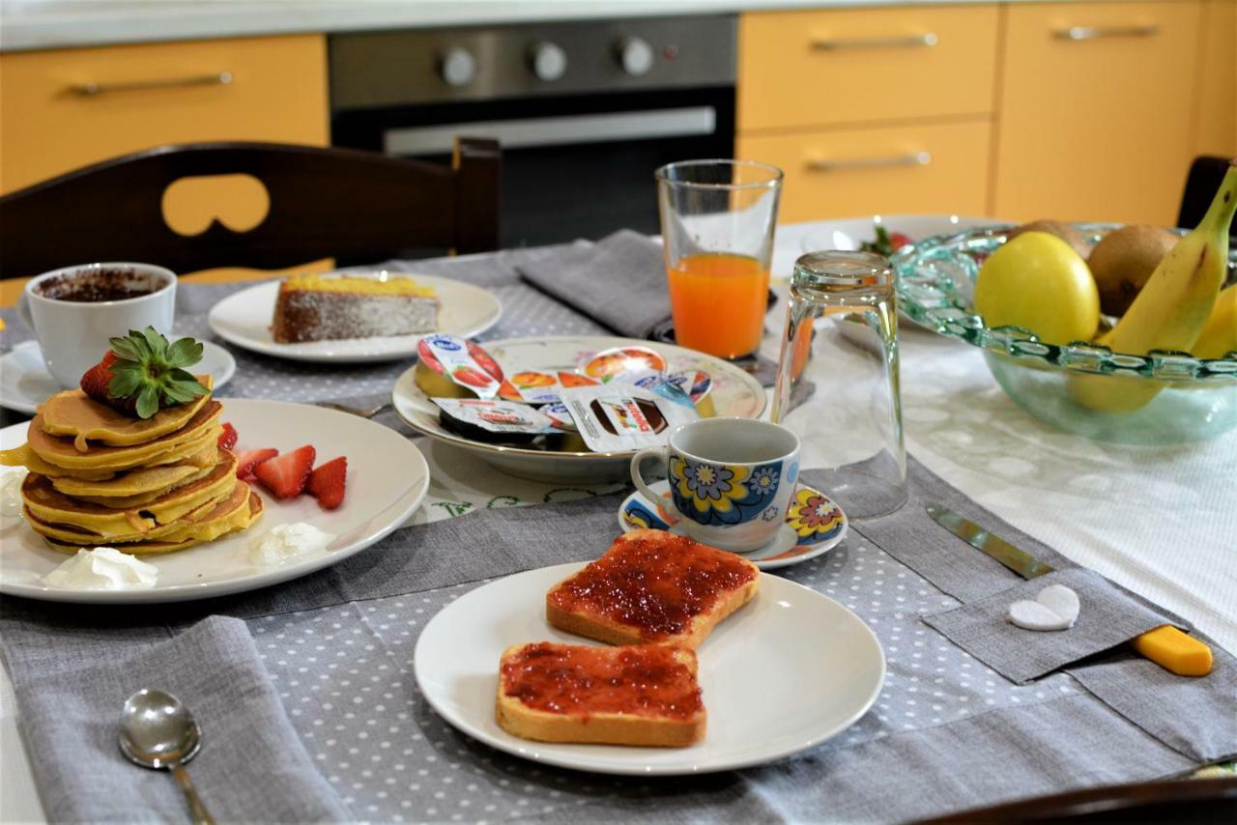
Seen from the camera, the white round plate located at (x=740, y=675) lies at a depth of 33.8 in.
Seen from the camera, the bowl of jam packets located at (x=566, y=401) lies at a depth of 43.3 in.
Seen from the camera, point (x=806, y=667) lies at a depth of 34.0 in.
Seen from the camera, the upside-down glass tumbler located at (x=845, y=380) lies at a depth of 43.1 in.
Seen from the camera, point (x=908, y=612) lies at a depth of 36.9 in.
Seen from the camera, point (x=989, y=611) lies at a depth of 36.7 in.
